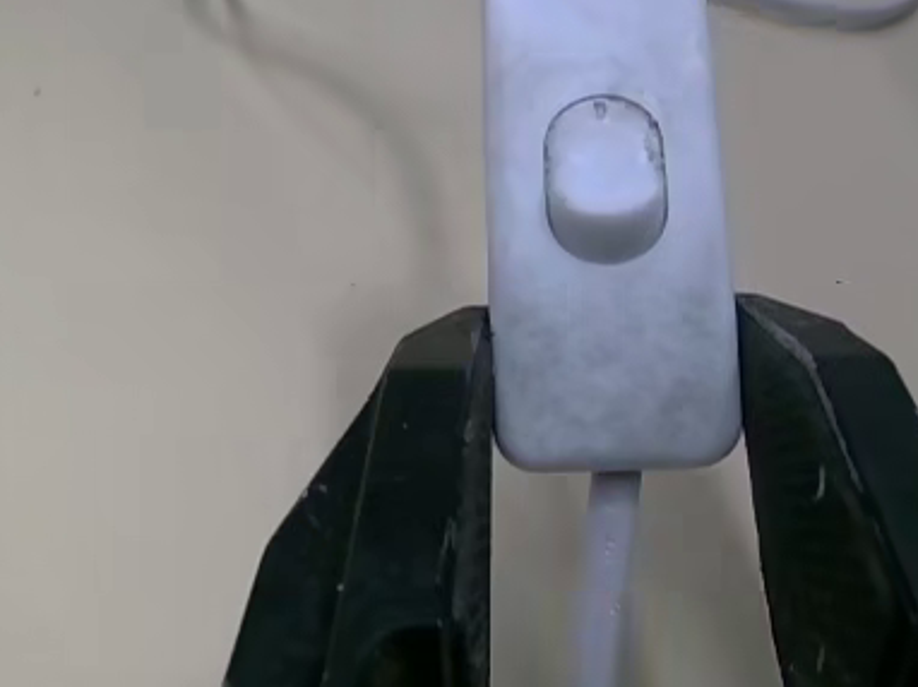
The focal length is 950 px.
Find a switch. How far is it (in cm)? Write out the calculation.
Pixel: (594, 229)
Opposite edges: (605, 94), (605, 263)
Apparent size = 263 - 94 = 169 px
Real size: about 1.7 cm
Distance = focal length * real size / apparent size = 950 * 1.7 / 169 = 9.6 cm
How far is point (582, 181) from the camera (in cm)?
9.1
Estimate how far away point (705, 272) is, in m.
0.091
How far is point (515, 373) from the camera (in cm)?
9.1
